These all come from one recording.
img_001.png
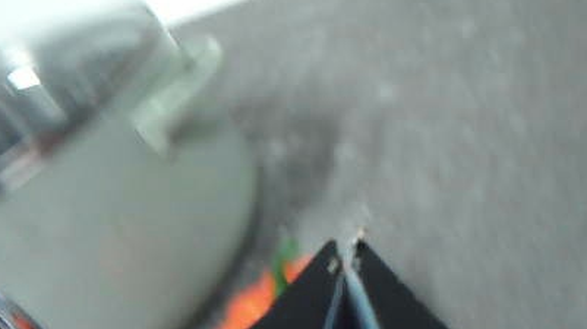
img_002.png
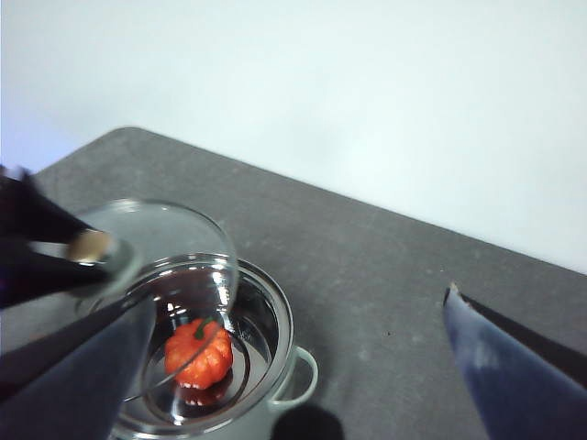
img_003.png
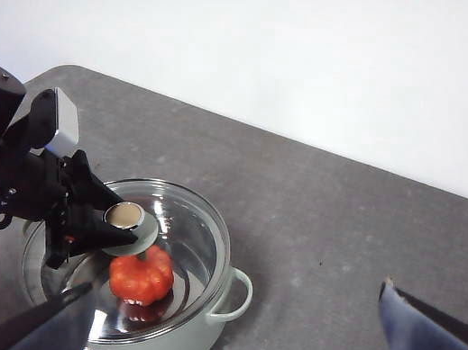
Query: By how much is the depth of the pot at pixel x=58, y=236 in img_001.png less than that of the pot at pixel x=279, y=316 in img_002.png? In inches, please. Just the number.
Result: 7.5
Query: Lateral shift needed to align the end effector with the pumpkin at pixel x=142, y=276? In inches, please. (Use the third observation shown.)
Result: left by 4.5
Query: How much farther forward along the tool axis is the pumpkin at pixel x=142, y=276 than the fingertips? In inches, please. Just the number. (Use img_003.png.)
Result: 12.5
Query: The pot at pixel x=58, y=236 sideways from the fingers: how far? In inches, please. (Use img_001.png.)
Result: left by 5.1
